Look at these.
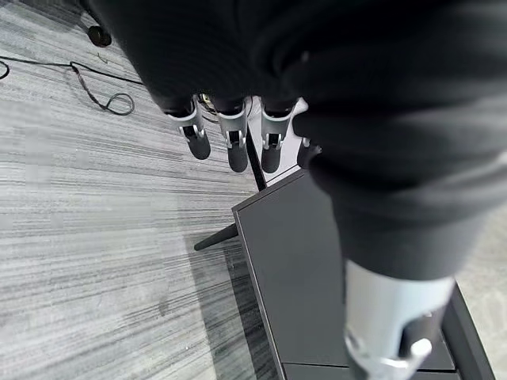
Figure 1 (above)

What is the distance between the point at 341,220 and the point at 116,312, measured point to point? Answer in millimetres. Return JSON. {"value_mm": 643}
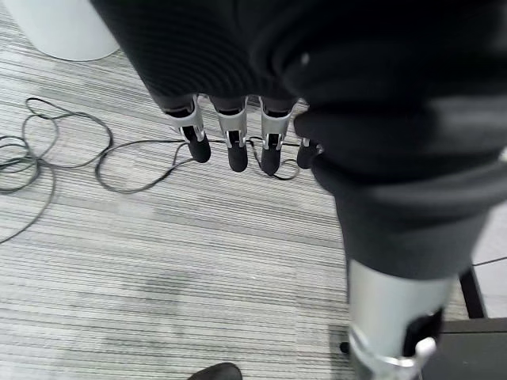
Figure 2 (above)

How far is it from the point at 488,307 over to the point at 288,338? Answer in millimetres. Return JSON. {"value_mm": 615}
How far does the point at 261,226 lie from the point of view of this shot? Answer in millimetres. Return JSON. {"value_mm": 649}
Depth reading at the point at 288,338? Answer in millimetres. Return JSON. {"value_mm": 558}
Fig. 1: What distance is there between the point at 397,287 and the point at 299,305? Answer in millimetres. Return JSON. {"value_mm": 508}
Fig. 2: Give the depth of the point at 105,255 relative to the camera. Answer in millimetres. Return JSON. {"value_mm": 528}
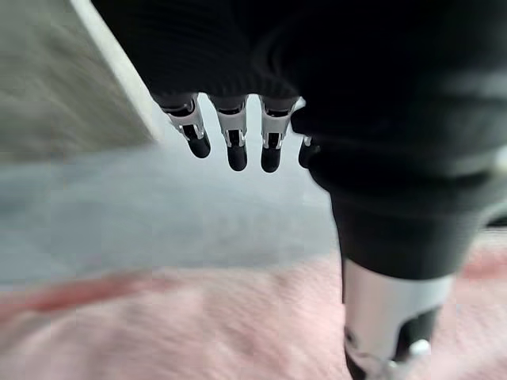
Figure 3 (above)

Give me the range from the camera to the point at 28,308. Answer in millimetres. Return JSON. {"value_mm": 193}
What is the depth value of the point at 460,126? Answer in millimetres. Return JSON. {"value_mm": 49}
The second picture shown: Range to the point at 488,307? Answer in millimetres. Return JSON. {"value_mm": 707}
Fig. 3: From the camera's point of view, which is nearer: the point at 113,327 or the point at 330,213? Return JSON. {"value": "point at 113,327"}
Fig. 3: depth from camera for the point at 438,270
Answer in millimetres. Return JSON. {"value_mm": 73}
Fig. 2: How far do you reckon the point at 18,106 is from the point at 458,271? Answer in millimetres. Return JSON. {"value_mm": 885}
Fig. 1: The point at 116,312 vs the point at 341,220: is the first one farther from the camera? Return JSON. {"value": true}
